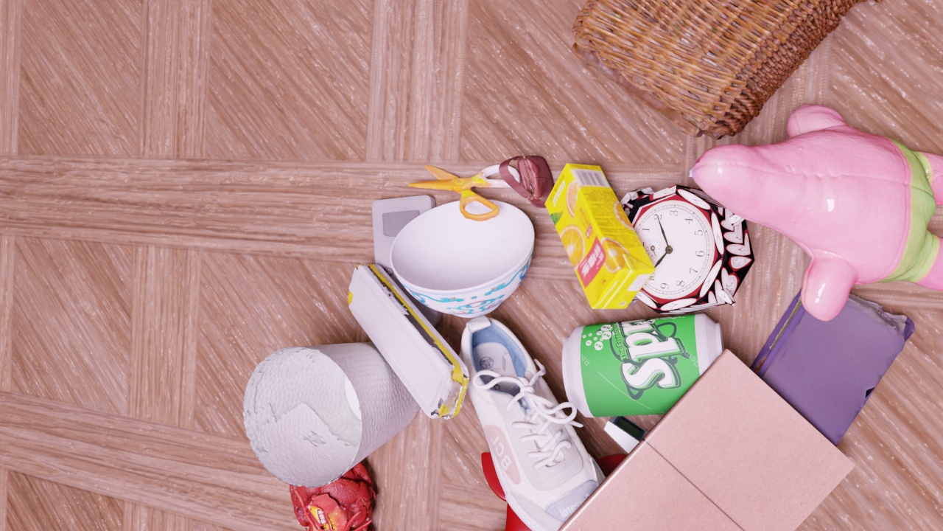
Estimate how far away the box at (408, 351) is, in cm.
69.1
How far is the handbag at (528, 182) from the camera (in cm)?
65.0
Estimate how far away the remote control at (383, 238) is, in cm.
75.4
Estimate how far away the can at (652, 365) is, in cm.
62.7
